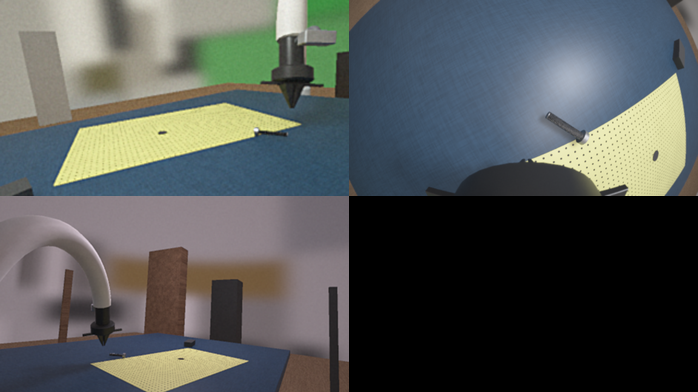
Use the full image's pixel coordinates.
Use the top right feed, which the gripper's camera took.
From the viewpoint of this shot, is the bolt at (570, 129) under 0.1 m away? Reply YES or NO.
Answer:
NO
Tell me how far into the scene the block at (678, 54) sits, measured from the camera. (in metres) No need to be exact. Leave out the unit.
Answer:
0.23
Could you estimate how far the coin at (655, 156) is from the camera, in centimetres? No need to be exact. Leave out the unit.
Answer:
20
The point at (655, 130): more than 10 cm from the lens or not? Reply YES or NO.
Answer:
YES
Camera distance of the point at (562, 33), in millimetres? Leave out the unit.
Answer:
197
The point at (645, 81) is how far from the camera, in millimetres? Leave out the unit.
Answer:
215
